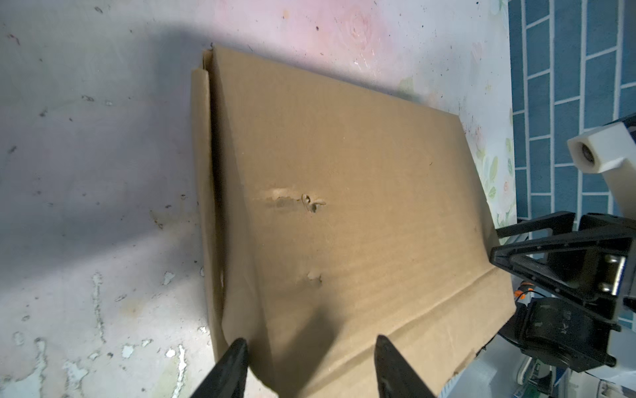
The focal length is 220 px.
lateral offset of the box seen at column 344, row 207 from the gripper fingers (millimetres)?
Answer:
21 mm right
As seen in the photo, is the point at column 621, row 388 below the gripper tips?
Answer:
yes
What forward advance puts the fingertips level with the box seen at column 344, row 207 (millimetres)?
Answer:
55 mm
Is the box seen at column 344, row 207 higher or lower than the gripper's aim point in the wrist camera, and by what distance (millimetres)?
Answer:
35 mm up
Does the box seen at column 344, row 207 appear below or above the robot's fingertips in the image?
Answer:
above
